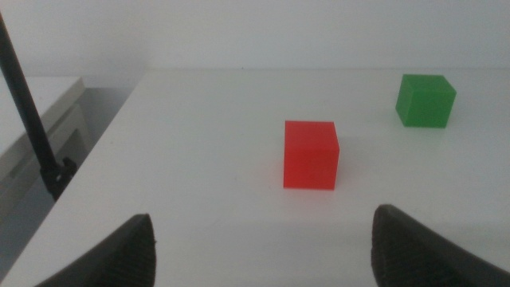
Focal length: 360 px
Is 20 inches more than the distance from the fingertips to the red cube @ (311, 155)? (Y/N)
Y
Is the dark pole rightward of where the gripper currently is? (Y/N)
N
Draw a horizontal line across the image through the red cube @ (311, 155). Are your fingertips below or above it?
Below
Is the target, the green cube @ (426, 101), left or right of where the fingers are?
Right
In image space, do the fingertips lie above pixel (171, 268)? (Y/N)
Y
